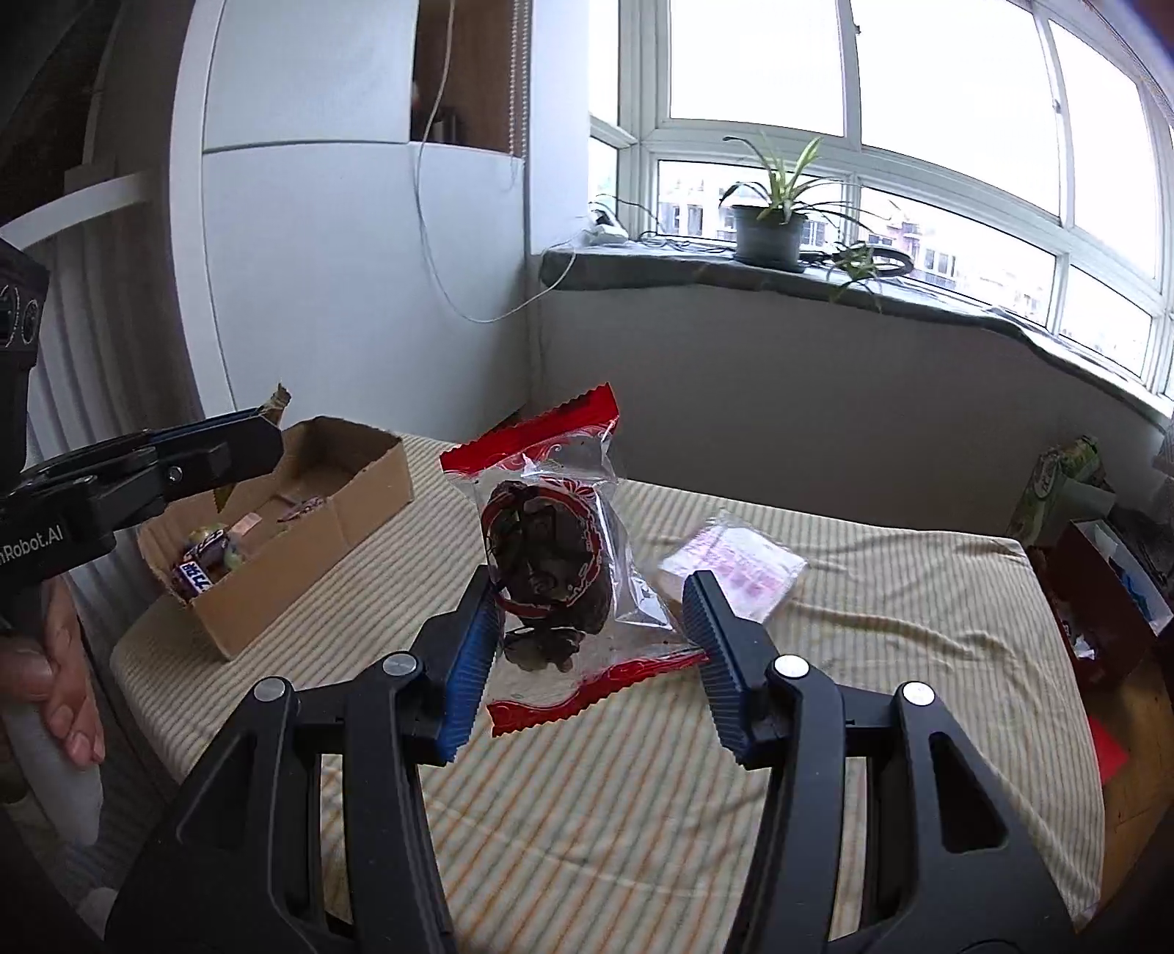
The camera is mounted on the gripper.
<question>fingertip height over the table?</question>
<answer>The drop is 148 mm.</answer>
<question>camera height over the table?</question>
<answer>The camera is at 245 mm.</answer>
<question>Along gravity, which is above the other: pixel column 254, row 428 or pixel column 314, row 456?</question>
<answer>Pixel column 254, row 428 is higher.</answer>
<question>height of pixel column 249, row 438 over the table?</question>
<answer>Its height is 195 mm.</answer>
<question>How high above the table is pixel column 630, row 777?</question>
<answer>Its height is 0 mm.</answer>
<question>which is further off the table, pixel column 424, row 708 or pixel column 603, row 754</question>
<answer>Pixel column 424, row 708 is higher.</answer>
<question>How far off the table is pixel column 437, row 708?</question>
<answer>Its height is 171 mm.</answer>
